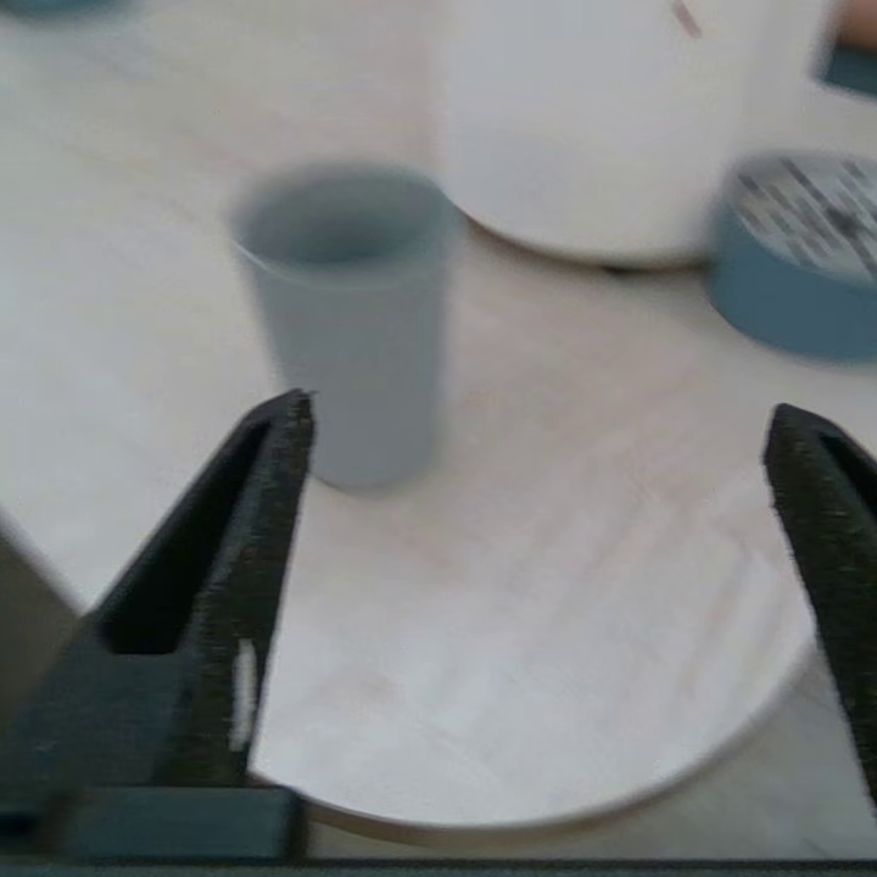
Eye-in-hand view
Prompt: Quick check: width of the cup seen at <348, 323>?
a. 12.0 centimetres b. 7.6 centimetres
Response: b

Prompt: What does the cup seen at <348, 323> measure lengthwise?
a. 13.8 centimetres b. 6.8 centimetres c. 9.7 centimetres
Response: a

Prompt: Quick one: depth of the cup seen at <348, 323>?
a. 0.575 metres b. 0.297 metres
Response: b

